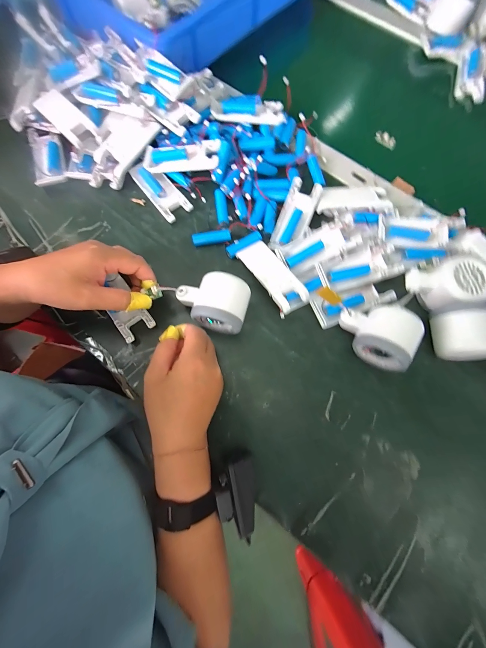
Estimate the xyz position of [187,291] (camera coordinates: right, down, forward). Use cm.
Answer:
(-6.4, -3.9, 30.3)

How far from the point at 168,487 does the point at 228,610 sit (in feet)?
0.472

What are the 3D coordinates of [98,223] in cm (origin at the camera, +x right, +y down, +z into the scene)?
(-19.8, -13.8, 35.6)

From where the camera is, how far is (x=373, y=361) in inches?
12.02

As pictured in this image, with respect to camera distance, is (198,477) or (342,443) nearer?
(198,477)

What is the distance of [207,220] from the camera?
0.368 m

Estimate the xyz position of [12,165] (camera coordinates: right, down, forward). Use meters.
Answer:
(-0.336, -0.231, 0.378)

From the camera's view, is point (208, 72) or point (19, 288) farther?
point (208, 72)

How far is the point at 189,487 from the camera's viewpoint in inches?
9.24

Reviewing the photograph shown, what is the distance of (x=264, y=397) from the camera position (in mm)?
300

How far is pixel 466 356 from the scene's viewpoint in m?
0.299

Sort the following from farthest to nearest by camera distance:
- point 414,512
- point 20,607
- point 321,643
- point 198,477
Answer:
point 321,643
point 414,512
point 198,477
point 20,607

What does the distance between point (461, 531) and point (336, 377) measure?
0.642 feet

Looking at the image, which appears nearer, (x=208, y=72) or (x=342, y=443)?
(x=342, y=443)

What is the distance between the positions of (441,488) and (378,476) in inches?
2.72

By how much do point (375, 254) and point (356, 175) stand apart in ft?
0.462

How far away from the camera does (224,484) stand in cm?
24.9

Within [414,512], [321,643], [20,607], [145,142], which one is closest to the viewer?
[20,607]

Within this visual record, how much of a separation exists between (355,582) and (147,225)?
0.474m

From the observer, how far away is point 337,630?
710 mm

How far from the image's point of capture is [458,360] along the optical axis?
30.9cm

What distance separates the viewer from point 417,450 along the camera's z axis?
0.292 meters

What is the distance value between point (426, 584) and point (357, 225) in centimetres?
40.4
